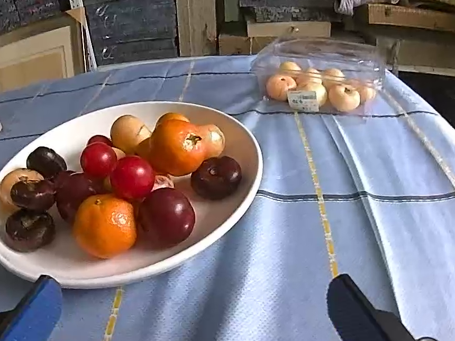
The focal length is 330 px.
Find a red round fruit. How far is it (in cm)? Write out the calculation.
Location: (132, 177)
Endpoints: (121, 197), (144, 160)
Span in pixels = √((144 - 121)² + (197 - 160)²) = 44 px
True span ≈ 3.0 cm
Distance = focal length · true span / span in pixels = 330 · 3.0 / 44 = 22.5 cm
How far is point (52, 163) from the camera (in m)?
0.29
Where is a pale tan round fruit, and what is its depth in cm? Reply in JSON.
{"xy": [129, 131], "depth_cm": 29.4}
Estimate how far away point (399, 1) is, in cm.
93.0
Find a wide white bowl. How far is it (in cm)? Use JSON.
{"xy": [61, 260], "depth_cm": 23.3}
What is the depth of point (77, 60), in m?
1.25
